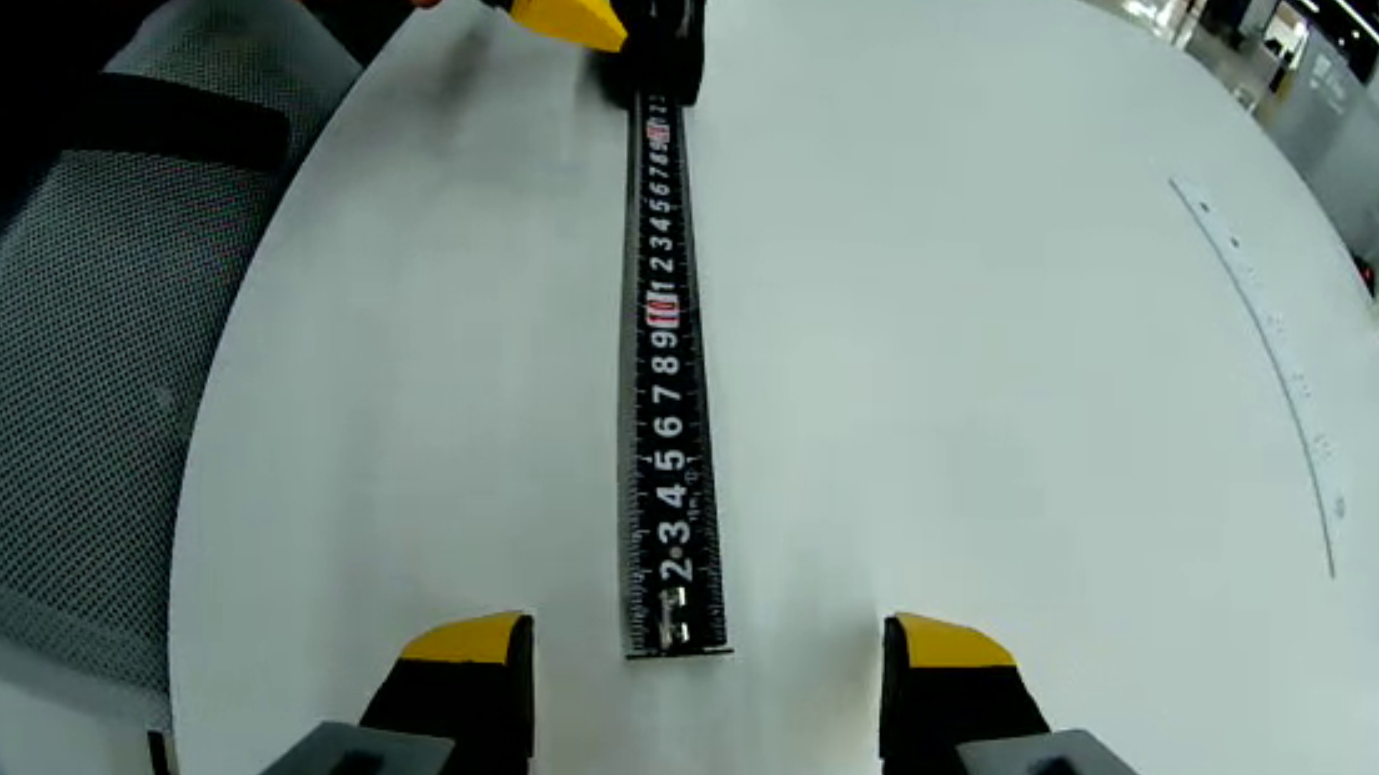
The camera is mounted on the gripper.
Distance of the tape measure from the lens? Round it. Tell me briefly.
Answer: In this image, the depth of the tape measure is roughly 15 centimetres.
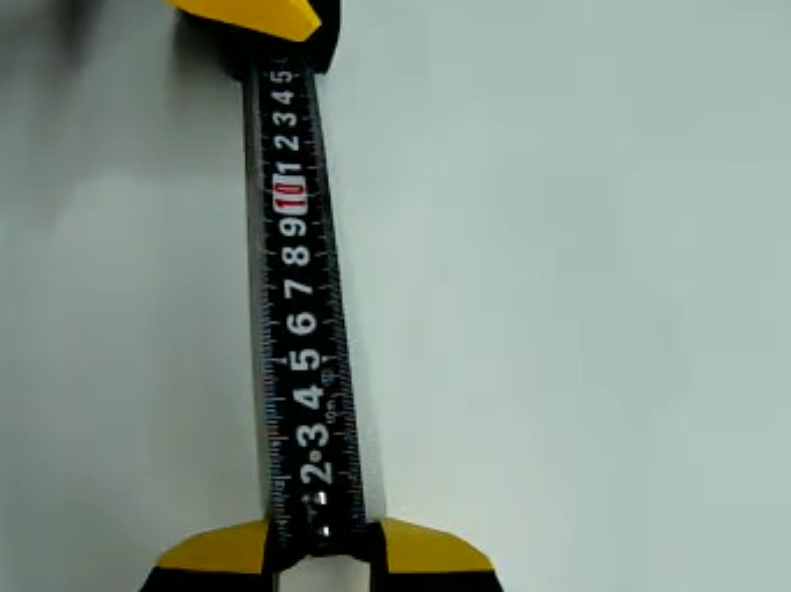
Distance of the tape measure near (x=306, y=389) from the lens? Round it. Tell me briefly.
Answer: In this image, the depth of the tape measure near (x=306, y=389) is roughly 12 centimetres.
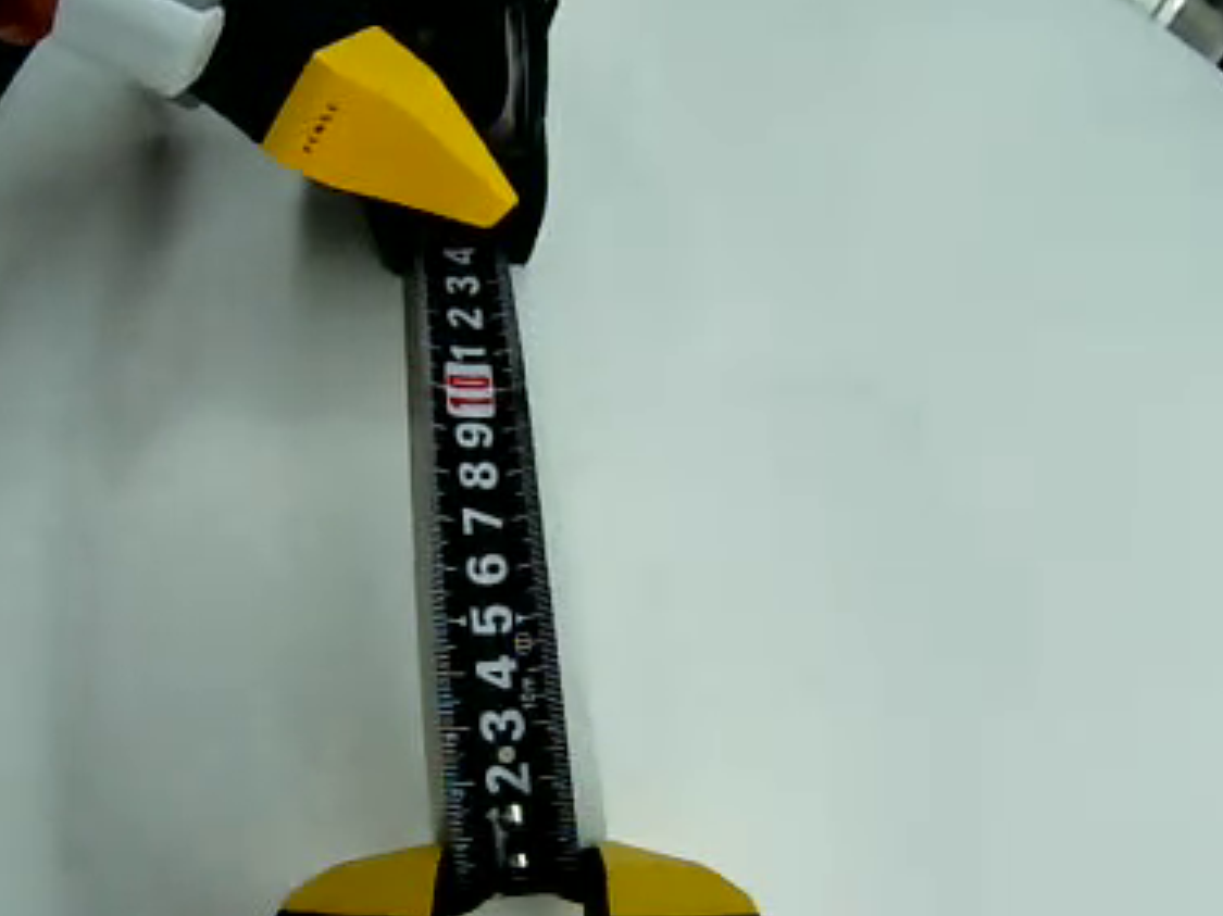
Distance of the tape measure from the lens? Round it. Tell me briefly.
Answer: In this image, the depth of the tape measure is roughly 11 centimetres.
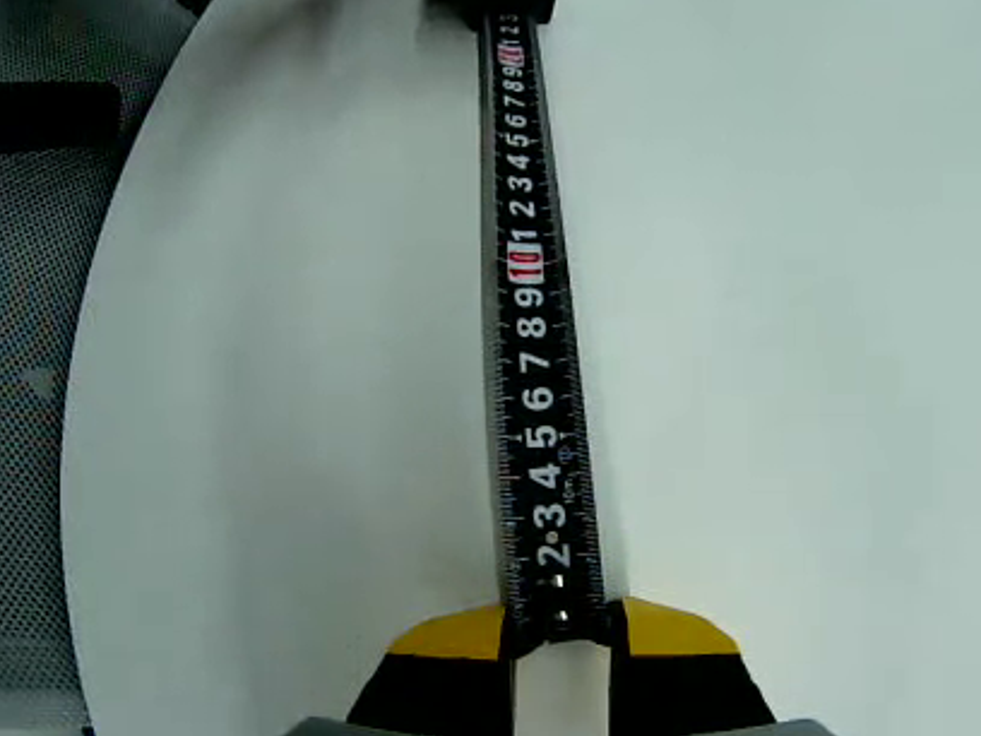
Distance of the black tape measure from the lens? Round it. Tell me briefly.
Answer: In this image, the depth of the black tape measure is roughly 11 centimetres.
